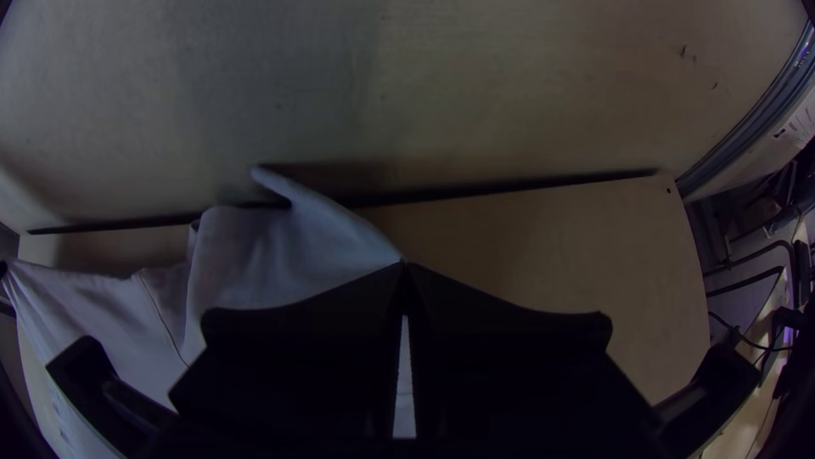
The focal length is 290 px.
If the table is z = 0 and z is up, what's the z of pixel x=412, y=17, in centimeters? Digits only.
13

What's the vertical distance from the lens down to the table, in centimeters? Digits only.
19

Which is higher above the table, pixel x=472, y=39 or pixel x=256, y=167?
pixel x=472, y=39

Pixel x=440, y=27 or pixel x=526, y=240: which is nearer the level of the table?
pixel x=526, y=240

